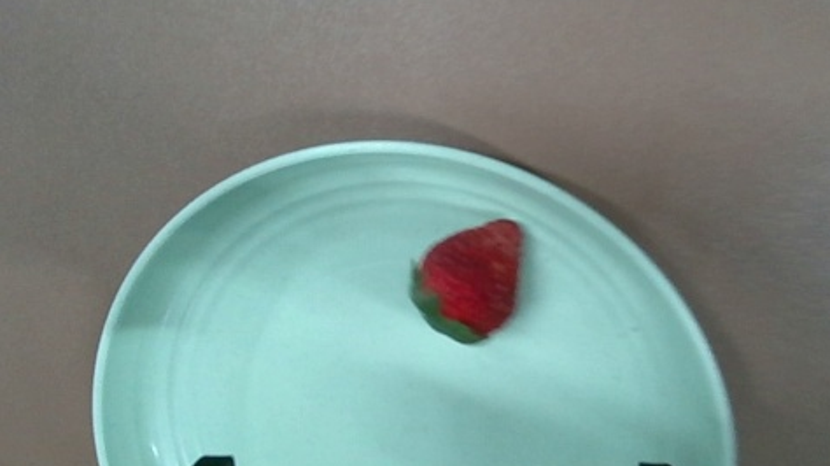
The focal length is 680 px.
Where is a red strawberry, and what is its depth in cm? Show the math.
Pixel: (464, 281)
Edges: (457, 340), (472, 228)
Apparent span = √((472 − 457)² + (340 − 228)²) = 113 px
Actual span ≈ 3.3 cm
Depth = focal length × actual span ÷ apparent span = 680 × 3.3 ÷ 113 = 19.9 cm
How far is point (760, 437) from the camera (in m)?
0.22
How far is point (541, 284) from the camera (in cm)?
21.0
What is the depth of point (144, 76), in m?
0.22
